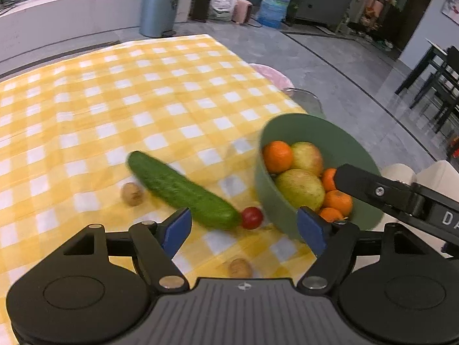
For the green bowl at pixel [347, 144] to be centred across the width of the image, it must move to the left.
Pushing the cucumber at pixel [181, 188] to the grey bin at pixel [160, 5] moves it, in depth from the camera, farther
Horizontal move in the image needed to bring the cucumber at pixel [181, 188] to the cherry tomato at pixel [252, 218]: right.
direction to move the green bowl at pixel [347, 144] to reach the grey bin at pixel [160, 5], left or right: left
